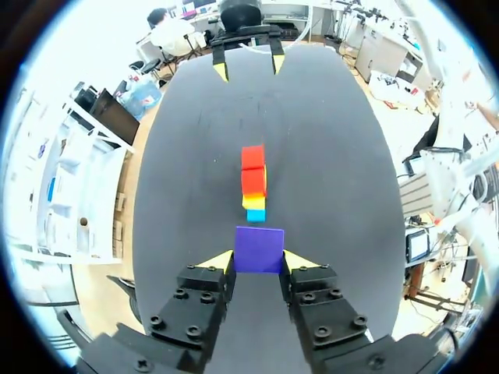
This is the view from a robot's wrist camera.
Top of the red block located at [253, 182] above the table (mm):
118
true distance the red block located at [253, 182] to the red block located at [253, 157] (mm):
36
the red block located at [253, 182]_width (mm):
29
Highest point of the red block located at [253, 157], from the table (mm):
118
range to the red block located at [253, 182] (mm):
209
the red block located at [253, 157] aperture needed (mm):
30
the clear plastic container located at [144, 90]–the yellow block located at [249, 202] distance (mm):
2030
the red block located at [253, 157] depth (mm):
219
